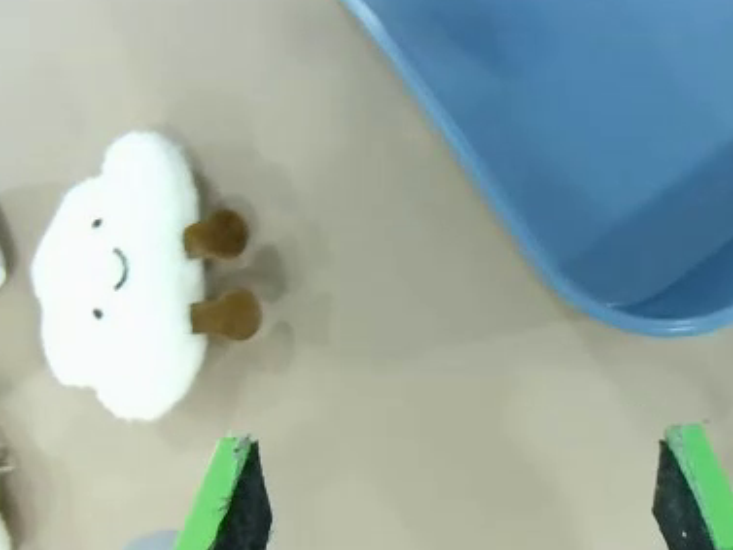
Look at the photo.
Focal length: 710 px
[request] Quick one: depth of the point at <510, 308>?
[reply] Maybe 25.0 centimetres.
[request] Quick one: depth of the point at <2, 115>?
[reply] Maybe 30.9 centimetres.
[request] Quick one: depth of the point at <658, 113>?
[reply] Maybe 24.2 centimetres.
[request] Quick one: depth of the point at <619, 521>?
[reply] Maybe 23.7 centimetres.
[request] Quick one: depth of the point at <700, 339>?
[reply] Maybe 23.5 centimetres.
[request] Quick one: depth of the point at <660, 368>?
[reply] Maybe 23.8 centimetres.
